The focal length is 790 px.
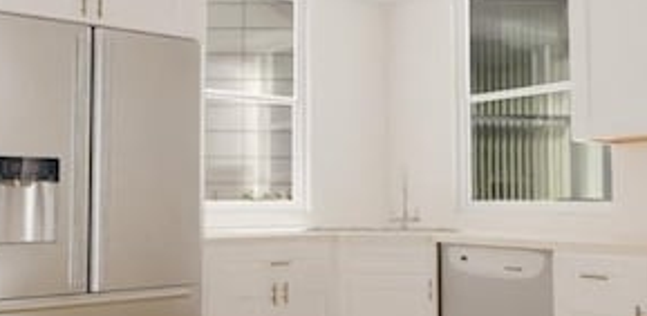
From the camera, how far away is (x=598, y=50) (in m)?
3.52

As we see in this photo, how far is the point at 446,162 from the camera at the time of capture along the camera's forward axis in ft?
15.0

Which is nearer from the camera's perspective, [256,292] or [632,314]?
[632,314]

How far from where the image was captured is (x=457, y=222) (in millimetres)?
4518

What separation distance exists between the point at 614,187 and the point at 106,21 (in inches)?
96.4

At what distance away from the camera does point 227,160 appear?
4.39 metres

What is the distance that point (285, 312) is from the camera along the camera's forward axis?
3.77m

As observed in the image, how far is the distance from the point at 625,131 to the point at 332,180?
1795 mm

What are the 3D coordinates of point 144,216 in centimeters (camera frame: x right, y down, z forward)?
(-74, 24, 322)

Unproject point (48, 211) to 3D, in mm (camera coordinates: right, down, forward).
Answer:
(-1058, 206, 2966)

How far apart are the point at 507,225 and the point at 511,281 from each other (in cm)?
78

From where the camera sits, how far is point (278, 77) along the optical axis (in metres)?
4.61

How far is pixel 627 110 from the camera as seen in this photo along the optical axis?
3385mm

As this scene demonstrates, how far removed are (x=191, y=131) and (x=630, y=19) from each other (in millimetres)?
1933

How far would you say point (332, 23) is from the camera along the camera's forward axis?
4.76 metres

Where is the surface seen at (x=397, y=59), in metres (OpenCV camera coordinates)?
(0.46, -0.62, 4.94)

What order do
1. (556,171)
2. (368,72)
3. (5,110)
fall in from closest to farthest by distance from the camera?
(5,110), (556,171), (368,72)

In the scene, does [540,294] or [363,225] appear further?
[363,225]

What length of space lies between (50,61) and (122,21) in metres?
0.38

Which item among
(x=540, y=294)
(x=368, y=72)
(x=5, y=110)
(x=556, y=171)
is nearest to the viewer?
(x=5, y=110)

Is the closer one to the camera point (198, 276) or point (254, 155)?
point (198, 276)

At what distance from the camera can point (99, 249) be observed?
3081 millimetres

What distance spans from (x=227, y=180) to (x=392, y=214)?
1112 millimetres
